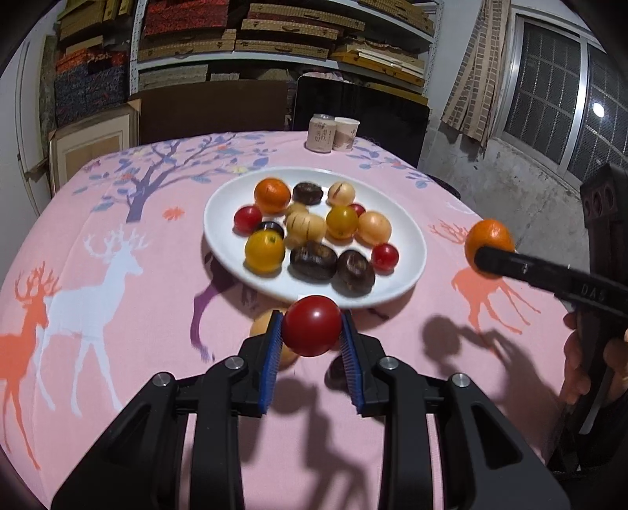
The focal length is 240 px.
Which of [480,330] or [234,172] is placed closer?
[480,330]

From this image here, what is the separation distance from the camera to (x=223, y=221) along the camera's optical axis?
0.26m

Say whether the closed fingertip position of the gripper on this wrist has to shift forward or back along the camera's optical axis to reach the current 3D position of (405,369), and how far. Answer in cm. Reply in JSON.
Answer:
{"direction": "back", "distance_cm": 5.8}

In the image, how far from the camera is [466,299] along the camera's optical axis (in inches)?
9.86

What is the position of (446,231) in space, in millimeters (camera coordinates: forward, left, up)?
(359, -229, 46)

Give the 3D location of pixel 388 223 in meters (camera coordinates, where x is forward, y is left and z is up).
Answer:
(0.278, -0.094, 0.043)

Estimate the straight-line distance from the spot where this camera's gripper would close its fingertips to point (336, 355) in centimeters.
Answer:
7.1

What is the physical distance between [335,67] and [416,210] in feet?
4.24

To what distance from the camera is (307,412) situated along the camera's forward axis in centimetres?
14.5

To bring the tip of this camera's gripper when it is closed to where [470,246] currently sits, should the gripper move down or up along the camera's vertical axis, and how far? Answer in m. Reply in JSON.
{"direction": "up", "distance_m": 0.044}

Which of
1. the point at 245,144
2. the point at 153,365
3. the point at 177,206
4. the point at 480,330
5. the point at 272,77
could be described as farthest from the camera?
the point at 272,77

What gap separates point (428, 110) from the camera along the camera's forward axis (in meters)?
1.36

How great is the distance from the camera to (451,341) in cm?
20.2

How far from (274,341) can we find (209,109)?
1.36 m

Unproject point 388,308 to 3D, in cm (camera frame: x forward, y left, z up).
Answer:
(22.7, -7.8, -4.9)

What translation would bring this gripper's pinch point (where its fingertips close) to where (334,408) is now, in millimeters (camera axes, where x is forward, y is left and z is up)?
(19, -18, -73)

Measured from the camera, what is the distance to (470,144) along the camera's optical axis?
1226mm

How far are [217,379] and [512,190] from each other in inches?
64.78

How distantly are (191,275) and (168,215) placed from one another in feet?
0.39

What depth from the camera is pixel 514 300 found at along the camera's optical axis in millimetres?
256

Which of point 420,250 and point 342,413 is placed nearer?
point 342,413

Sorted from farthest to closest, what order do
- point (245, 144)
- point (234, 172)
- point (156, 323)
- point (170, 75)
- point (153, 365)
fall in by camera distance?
point (170, 75) → point (245, 144) → point (234, 172) → point (156, 323) → point (153, 365)

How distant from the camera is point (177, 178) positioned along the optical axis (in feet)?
1.18

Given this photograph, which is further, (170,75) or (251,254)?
(170,75)

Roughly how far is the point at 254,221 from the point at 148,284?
0.13 m

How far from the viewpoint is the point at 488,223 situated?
0.15 m

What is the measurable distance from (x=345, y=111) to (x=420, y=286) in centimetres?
132.6
